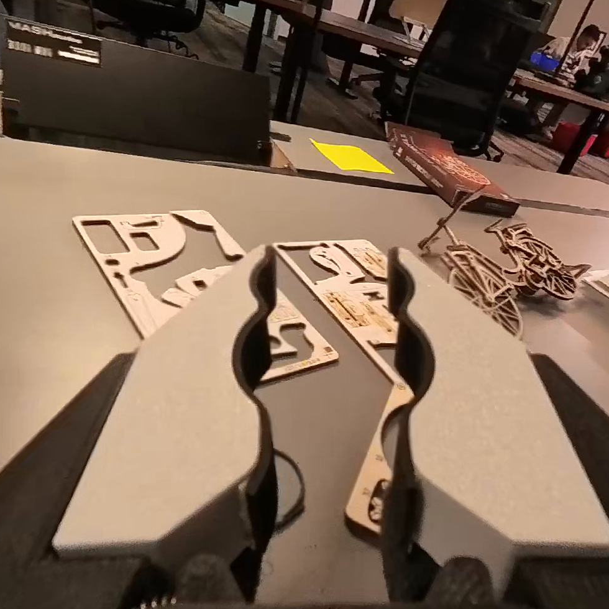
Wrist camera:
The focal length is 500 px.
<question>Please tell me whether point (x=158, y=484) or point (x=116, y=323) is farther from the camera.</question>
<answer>Point (x=116, y=323)</answer>
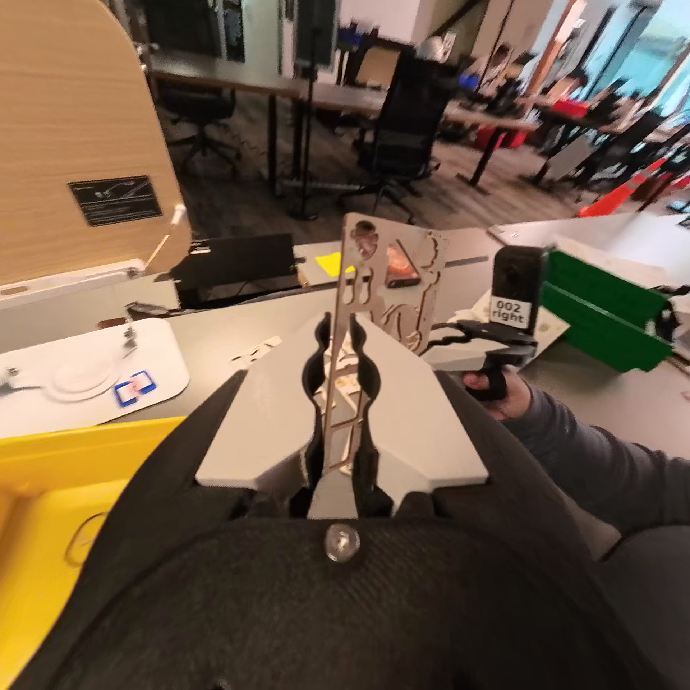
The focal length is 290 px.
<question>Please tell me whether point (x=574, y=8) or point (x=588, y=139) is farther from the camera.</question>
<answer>Point (x=574, y=8)</answer>
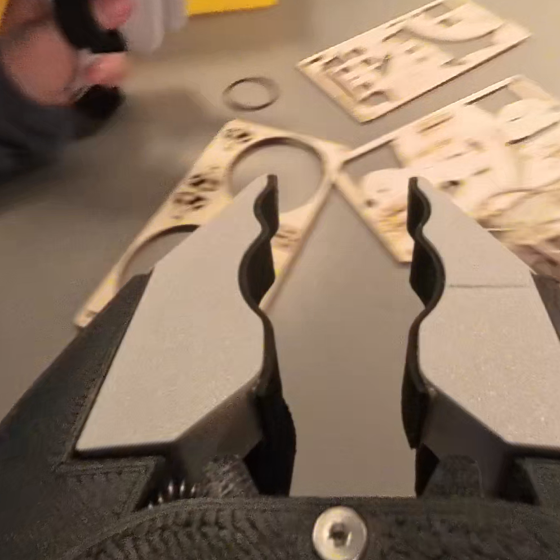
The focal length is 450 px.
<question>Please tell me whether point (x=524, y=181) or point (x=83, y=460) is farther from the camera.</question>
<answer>Point (x=524, y=181)</answer>
